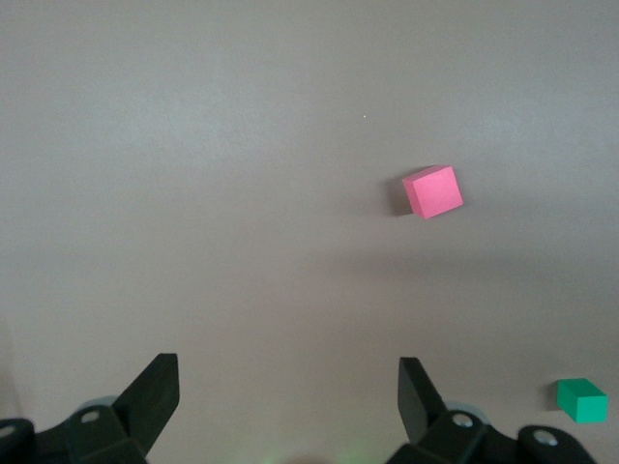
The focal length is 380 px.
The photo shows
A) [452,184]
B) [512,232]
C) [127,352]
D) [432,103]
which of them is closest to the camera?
[452,184]

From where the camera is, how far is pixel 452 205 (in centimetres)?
53.9

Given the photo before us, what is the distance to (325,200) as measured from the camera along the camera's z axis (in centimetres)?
59.7

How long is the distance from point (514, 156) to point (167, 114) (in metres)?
0.540

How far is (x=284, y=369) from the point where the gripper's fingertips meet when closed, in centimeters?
52.6

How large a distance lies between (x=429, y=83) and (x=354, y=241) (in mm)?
266

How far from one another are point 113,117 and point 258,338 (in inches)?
16.69

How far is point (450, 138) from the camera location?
57.8cm

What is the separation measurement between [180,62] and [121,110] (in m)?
0.117

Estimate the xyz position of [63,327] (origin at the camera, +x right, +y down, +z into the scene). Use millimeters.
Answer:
(-431, 158, 642)

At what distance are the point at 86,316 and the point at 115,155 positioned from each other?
0.927 ft

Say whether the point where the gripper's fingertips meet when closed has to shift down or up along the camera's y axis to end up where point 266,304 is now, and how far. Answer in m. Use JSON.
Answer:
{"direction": "down", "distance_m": 0.054}

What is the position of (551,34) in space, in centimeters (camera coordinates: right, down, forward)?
(35.2, -29.8, 54.8)

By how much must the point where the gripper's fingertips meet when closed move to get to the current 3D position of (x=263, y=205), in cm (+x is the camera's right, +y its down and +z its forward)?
(-6.8, -11.1, 43.4)

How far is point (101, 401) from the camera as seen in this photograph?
0.643 meters

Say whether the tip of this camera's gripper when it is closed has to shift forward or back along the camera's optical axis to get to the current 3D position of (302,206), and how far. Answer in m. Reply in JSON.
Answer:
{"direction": "forward", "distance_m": 0.435}

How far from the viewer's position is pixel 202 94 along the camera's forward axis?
22.17 inches

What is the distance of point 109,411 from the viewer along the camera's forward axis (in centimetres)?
10.4

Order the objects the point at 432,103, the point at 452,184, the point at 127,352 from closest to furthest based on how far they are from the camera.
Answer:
the point at 452,184, the point at 432,103, the point at 127,352

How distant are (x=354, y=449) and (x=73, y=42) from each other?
32.26 inches

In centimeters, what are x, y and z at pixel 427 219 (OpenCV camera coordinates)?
(18.6, -2.6, 60.4)

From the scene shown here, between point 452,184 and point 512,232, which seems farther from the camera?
point 512,232

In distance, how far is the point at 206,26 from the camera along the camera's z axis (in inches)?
21.39

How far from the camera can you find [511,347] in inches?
25.63

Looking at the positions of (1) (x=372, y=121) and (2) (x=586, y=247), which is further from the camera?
(2) (x=586, y=247)

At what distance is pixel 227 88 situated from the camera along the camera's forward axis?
562 millimetres

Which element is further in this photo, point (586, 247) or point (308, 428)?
point (308, 428)
